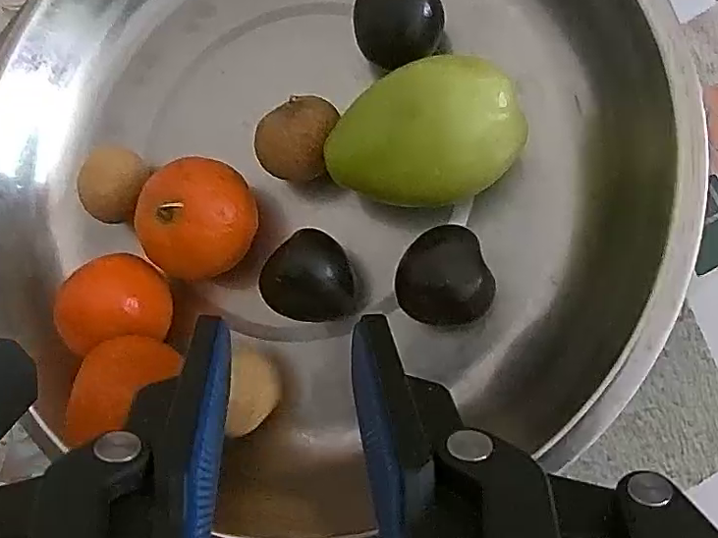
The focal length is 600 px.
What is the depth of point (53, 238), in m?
0.211
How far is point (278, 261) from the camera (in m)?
0.164
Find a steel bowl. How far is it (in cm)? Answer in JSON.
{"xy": [202, 2], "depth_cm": 22.5}
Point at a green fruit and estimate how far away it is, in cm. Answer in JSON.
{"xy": [437, 131], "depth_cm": 14.5}
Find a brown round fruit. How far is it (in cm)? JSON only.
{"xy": [290, 135], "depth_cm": 17.1}
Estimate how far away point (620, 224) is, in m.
0.144
